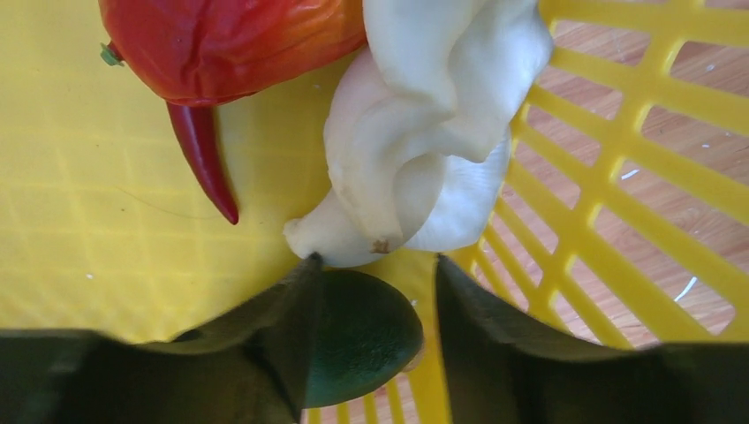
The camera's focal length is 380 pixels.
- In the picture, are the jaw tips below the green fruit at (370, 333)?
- no
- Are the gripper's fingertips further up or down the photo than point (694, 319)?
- up
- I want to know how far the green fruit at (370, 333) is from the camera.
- 15.4 cm
